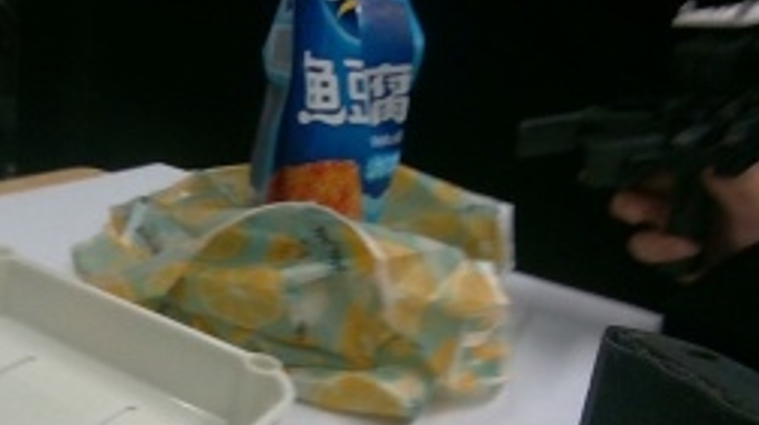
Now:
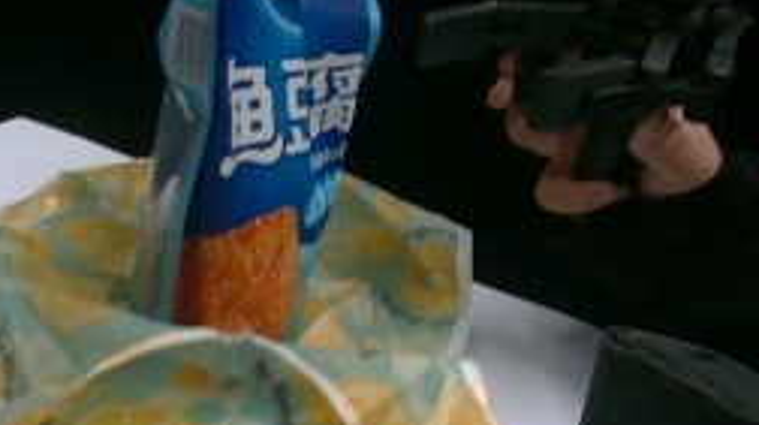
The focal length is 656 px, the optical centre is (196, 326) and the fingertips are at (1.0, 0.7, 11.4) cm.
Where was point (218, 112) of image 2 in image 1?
[296, 80]
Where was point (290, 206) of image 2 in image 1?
[353, 160]
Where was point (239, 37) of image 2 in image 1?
[312, 39]
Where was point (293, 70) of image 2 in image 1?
[353, 67]
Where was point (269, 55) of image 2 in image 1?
[335, 54]
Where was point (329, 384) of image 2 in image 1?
[366, 235]
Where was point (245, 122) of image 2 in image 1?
[317, 94]
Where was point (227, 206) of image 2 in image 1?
[304, 147]
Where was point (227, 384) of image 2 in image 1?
[302, 255]
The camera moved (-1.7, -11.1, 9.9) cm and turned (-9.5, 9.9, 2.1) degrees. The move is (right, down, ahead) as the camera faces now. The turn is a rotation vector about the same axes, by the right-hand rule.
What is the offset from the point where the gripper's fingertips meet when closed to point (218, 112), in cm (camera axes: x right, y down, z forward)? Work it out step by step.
Same point in image 1: (296, 80)
Lens distortion: small
Corrected for the turn = (296, 80) rotated by (9.5, -9.9, -2.1) degrees = (173, -52)
Disparity in y = -52 - 112 = -164 px
Pixels from centre = -52 - 326 = -378 px
Depth = (focal length * move down - pixels from centre * move ahead) / disparity = (656 * (-11.1) - (-378) * 9.9) / (-164) = (-7281.6 - (-3742.2)) / (-164) = -3539.4 / (-164) = 21.6 cm
Right of the camera = (x - centre x) * depth / focal length = (218 - 196) * 21.6 / 656 = 0.7 cm
Down from the camera = (y - centre y) * depth / focal length = (112 - 326) * 21.6 / 656 = -7.0 cm
From the fingertips = (right, down, depth) - fingertips = (0.7, -7.0, 21.6) - (1.0, 0.7, 11.4) = (-0.3, -7.7, 10.2) cm
If I closed now, would that point be between the fingertips? no
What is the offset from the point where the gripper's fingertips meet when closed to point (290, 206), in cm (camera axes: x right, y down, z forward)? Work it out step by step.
Same point in image 1: (353, 160)
Lens distortion: small
Corrected for the turn = (353, 160) rotated by (9.5, -9.9, -2.1) degrees = (234, 40)
Disparity in y = 40 - 206 = -166 px
Pixels from centre = 40 - 326 = -286 px
Depth = (focal length * move down - pixels from centre * move ahead) / disparity = (656 * (-11.1) - (-286) * 9.9) / (-166) = (-7281.6 - (-2831.4)) / (-166) = -4450.2 / (-166) = 26.8 cm
Right of the camera = (x - centre x) * depth / focal length = (290 - 196) * 26.8 / 656 = 3.8 cm
Down from the camera = (y - centre y) * depth / focal length = (206 - 326) * 26.8 / 656 = -4.9 cm
From the fingertips = (right, down, depth) - fingertips = (3.8, -4.9, 26.8) - (1.0, 0.7, 11.4) = (2.8, -5.6, 15.4) cm
If I closed now, would that point be between the fingertips? no
